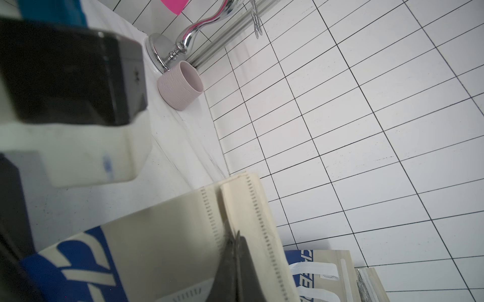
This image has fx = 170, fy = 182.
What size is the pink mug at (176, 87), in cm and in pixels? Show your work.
Physical size ≈ 12.2 cm
Edges: (163, 98), (197, 73)
Apparent size = sqrt((197 - 163)^2 + (98 - 73)^2) = 42 px
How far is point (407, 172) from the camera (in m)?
0.412
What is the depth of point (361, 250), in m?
0.446
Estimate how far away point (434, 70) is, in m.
0.400
